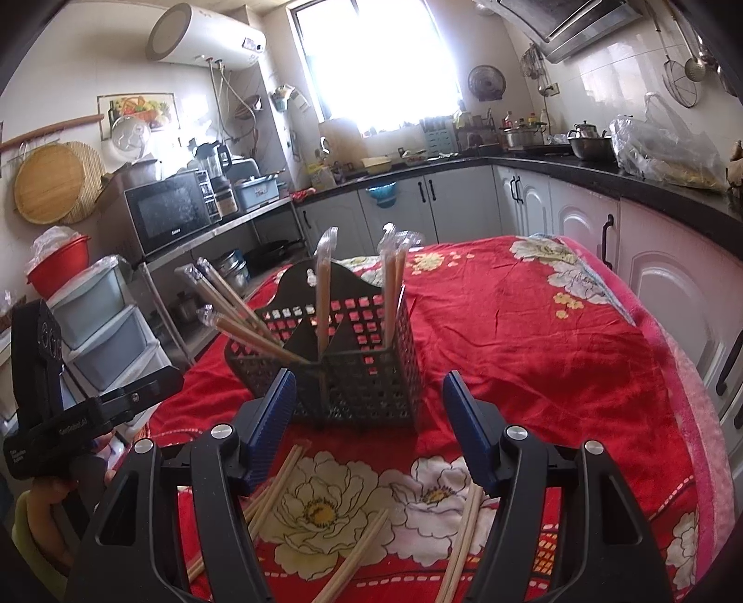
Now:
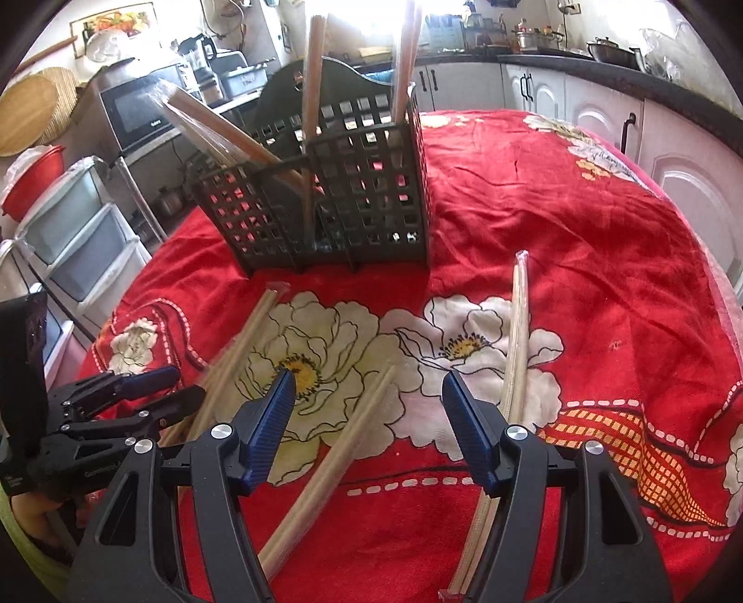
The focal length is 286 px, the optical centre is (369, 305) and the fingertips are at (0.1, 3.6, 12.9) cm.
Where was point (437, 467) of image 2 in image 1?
[414, 570]
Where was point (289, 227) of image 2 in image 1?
[309, 401]
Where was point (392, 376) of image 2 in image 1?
[387, 515]
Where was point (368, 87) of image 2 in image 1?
[367, 289]
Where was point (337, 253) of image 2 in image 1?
[346, 421]
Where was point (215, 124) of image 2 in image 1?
[252, 338]
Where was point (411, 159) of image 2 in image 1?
[398, 370]
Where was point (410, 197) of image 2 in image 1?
[400, 390]
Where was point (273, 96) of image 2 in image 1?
[290, 283]
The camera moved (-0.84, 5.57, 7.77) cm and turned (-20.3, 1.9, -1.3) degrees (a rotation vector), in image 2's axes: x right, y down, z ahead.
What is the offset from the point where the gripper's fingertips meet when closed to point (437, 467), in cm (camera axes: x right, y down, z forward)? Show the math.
In image 1: (414, 570)
Lens distortion: too large to triangulate
Estimated depth ≈ 11.1 cm
Right of the camera ≈ 3.1 cm
Down from the camera ≈ 7.3 cm
From the fingertips = (right, down, depth) - fingertips = (3.1, 7.3, 11.1) - (0.1, 3.6, 12.9) = (3.0, 3.7, -1.8) cm
Between the fingers? no
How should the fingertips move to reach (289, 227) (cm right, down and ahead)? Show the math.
In image 1: (309, 401)
Lens distortion: too large to triangulate
Estimated depth ≈ 20.7 cm
Right of the camera ≈ -6.1 cm
Down from the camera ≈ -6.0 cm
From the fingertips = (right, down, depth) - fingertips = (-6.1, -6.0, 20.7) - (0.1, 3.6, 12.9) = (-6.2, -9.6, 7.8) cm
Between the fingers? no
